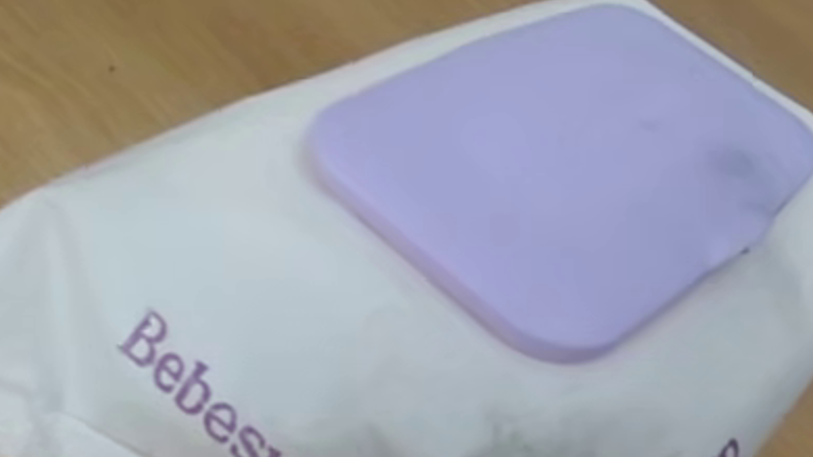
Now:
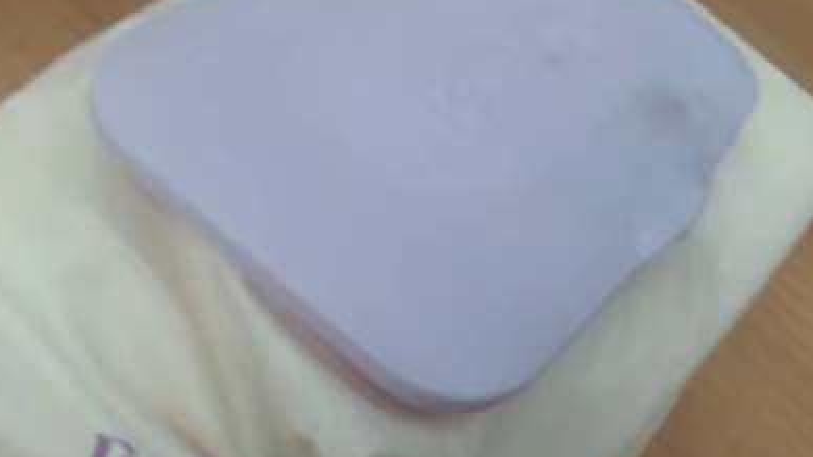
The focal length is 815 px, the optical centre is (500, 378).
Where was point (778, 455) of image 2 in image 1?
out of view
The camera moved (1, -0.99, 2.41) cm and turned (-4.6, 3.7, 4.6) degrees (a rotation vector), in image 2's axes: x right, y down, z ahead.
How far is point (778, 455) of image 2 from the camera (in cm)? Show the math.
Match in image 1: out of view, so can't triangulate
Depth by eye: about 21.1 cm
